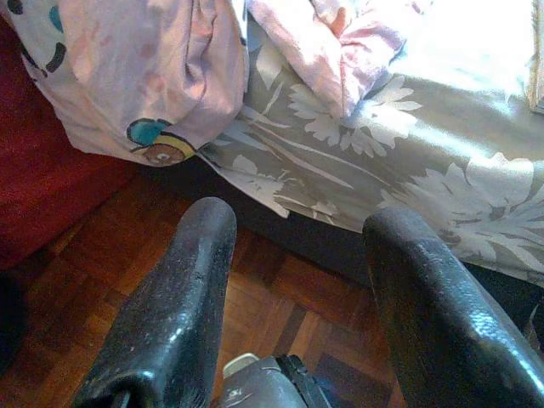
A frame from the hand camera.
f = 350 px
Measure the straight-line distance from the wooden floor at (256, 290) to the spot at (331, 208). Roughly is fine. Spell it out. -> Twenty-eight centimetres.
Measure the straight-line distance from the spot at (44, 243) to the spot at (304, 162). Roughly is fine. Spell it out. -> Fifty-four centimetres.
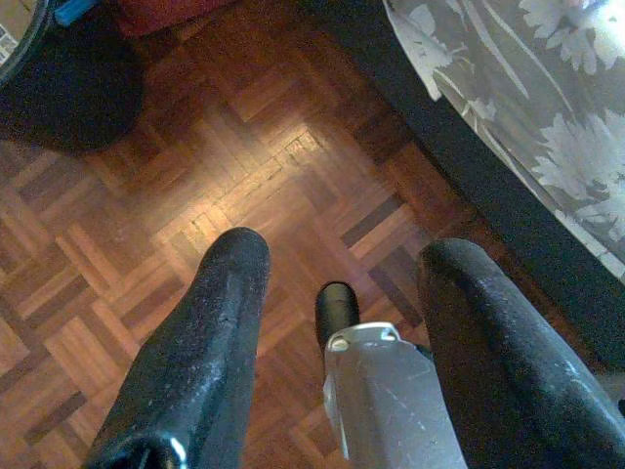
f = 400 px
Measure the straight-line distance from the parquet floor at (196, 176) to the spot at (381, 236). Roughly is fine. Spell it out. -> Thirty-three centimetres.
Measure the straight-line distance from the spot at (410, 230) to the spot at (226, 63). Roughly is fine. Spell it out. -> Forty-three centimetres.
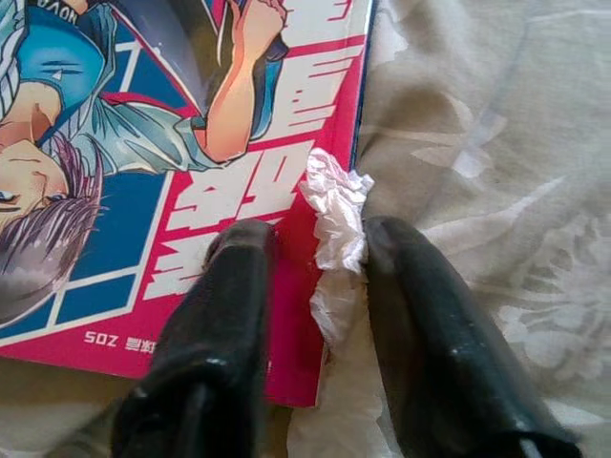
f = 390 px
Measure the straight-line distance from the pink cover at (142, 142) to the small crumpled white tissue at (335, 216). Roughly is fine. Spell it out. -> Seven centimetres.
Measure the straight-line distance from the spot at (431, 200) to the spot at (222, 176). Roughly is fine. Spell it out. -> Six centimetres.
